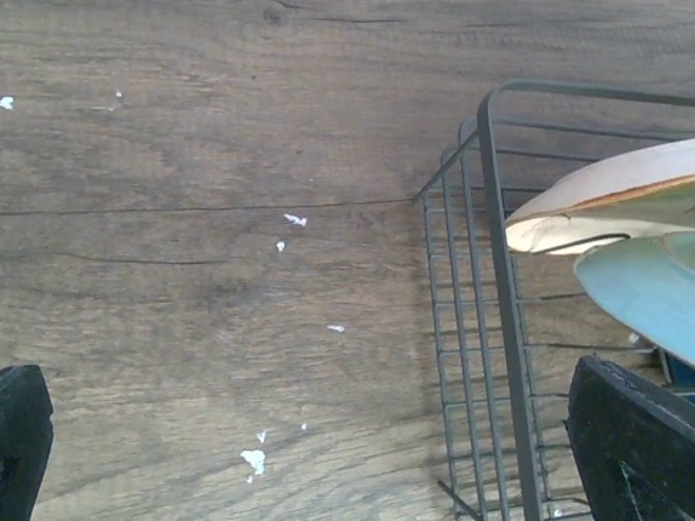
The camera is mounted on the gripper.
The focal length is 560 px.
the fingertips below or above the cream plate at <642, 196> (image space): below
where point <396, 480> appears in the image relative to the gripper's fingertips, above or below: below
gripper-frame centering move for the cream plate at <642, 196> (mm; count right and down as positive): [157, 39]
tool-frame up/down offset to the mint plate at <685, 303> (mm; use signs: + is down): 75
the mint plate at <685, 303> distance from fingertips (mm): 224
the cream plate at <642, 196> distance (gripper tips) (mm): 229
